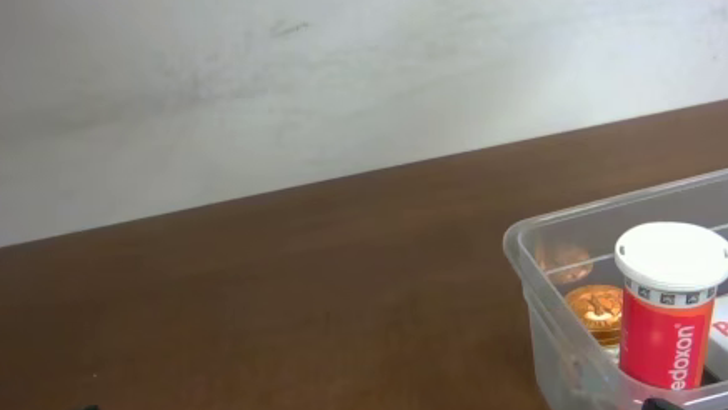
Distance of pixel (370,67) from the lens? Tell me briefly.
Looking through the camera, pixel (370,67) is about 57.8 cm away.
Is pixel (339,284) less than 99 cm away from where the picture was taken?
yes
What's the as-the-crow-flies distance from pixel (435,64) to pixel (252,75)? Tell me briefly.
Measured point to point, pixel (435,64) and pixel (252,75) are 19.2 cm apart.
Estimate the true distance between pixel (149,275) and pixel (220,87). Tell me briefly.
Between pixel (149,275) and pixel (220,87), the distance is 20.8 cm.
